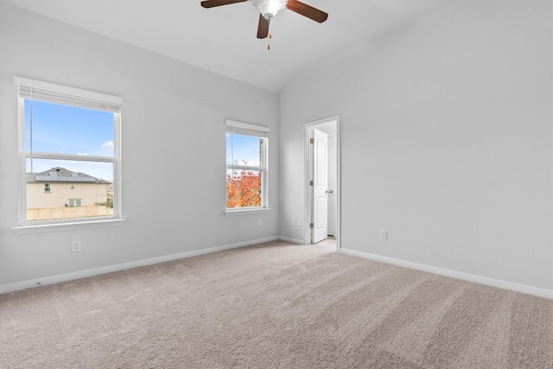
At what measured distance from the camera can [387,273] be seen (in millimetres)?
3088

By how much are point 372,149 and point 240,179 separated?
2096 millimetres

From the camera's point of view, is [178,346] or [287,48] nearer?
[178,346]

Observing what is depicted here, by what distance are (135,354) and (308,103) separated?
3922mm

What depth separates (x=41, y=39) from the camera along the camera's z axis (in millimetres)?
2701

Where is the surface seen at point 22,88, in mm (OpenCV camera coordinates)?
(-2455, -928, 2611)

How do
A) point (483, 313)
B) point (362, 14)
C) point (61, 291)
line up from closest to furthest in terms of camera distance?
point (483, 313) → point (61, 291) → point (362, 14)

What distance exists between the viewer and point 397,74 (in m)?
3.39

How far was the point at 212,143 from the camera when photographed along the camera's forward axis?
13.1ft

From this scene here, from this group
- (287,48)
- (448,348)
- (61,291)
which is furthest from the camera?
(287,48)

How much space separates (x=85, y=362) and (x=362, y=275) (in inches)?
100

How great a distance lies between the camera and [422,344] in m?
1.73

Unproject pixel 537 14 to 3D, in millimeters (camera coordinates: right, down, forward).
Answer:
(2377, -1553, 2461)

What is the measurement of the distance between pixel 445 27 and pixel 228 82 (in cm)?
288

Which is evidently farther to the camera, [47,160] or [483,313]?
[47,160]

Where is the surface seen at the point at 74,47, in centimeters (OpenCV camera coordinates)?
(-215, -147, 288)

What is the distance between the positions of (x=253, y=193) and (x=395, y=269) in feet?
8.10

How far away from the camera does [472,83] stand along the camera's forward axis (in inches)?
111

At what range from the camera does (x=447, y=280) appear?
2865 millimetres

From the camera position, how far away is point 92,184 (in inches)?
121

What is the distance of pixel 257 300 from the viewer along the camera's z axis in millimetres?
2395

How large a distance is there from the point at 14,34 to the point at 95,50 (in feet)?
2.14

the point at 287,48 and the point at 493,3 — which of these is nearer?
the point at 493,3
